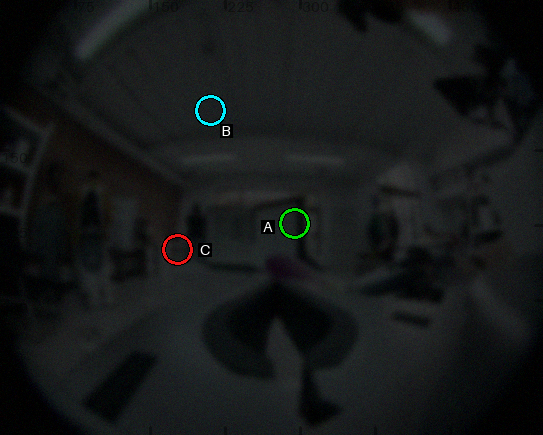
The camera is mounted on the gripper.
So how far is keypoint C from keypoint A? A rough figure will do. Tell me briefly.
About 3.8 m.
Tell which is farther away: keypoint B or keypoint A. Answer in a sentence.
Keypoint B lies farther out.
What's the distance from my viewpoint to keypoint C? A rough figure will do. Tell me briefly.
Roughly 3.1 m.
